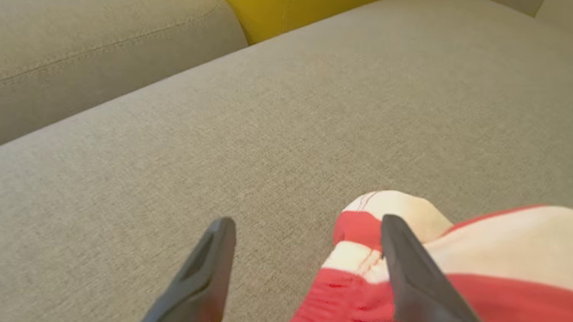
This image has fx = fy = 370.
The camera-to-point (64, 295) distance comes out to 7.0 inches.
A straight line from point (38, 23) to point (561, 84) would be 21.1 inches long.
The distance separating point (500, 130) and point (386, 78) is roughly 4.1 inches.
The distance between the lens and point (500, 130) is 11.3 inches.
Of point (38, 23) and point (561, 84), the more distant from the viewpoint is point (38, 23).
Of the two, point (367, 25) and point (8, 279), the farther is point (367, 25).
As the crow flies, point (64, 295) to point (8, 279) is 1.3 inches.
